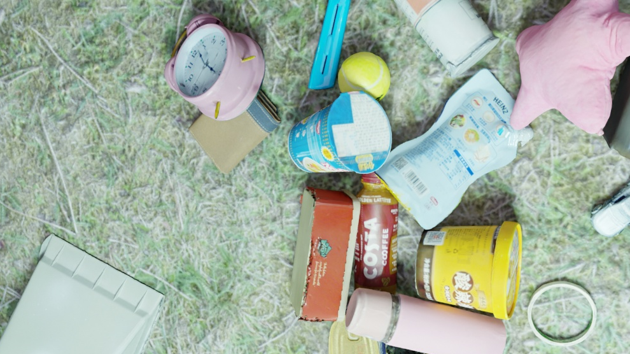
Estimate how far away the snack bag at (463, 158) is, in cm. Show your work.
Edges: (398, 202), (512, 98)
Actual size ≈ 19.0 cm
Size in pixels = √((512 - 398)² + (202 - 98)²) = 154 px
Focal length ≈ 580 px
Distance from the camera = focal length × actual size / size in pixels = 580 × 19.0 / 154 = 71.6 cm
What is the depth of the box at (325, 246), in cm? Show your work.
Edges: (331, 190), (316, 321)
Actual size ≈ 17.4 cm
Size in pixels = √((331 - 316)² + (321 - 190)²) = 132 px
Distance from the camera = focal length × actual size / size in pixels = 580 × 17.4 / 132 = 76.5 cm
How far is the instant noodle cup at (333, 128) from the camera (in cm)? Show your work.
Edges: (288, 136), (391, 136)
Actual size ≈ 12.9 cm
Size in pixels = 391 - 288 = 103 px
Distance from the camera = focal length × actual size / size in pixels = 580 × 12.9 / 103 = 72.6 cm
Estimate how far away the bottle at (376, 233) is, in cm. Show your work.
Edges: (374, 172), (370, 289)
Actual size ≈ 15.4 cm
Size in pixels = √((374 - 370)² + (289 - 172)²) = 117 px
Distance from the camera = focal length × actual size / size in pixels = 580 × 15.4 / 117 = 76.3 cm
